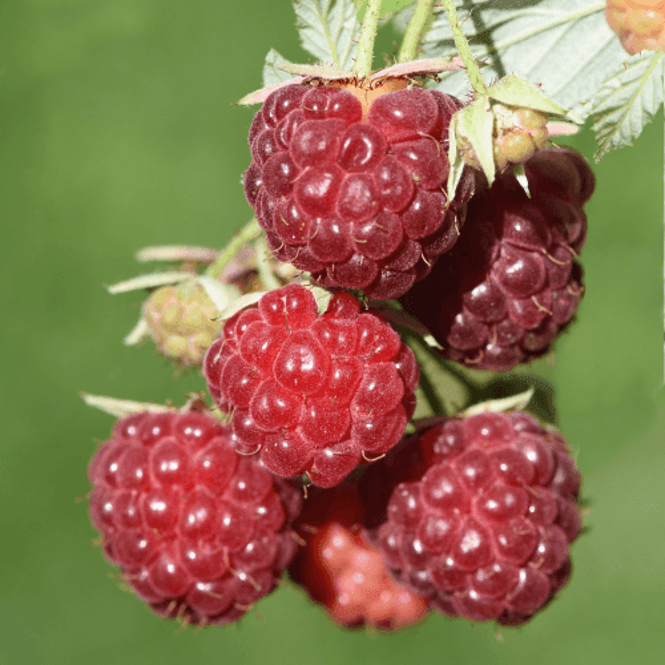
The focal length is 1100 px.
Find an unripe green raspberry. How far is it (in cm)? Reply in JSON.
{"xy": [184, 321], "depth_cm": 12.1}
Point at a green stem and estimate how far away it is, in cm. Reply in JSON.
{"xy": [234, 248], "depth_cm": 11.9}
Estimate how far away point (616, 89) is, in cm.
10.1
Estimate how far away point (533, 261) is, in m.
0.10
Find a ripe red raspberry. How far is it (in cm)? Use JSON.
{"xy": [355, 185], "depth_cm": 8.9}
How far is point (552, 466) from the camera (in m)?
0.11
